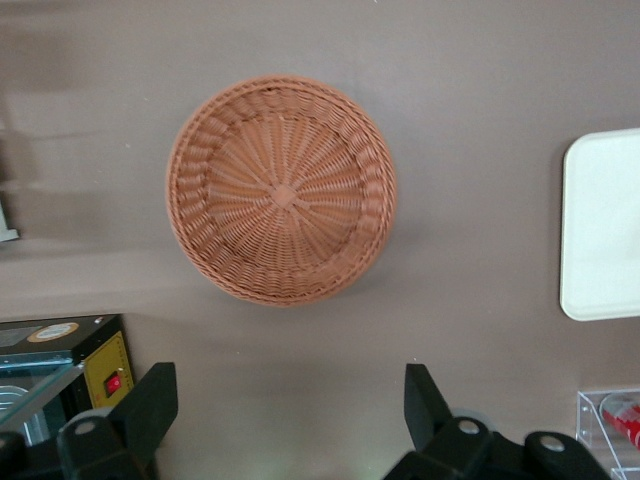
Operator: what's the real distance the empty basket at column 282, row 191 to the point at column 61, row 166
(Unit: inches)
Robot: 12.6 inches
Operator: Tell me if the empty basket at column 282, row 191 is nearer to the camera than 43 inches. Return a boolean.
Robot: true
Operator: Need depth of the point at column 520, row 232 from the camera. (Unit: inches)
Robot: 21.6 inches
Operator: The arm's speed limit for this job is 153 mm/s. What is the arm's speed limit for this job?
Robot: 153 mm/s
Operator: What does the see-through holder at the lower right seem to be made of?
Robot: It seems to be made of clear plastic.
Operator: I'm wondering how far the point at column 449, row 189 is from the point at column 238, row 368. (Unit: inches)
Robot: 16.5 inches
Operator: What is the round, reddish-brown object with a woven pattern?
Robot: It is a shallow basket.
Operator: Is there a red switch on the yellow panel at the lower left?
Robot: Yes, there is a red switch on the yellow panel.
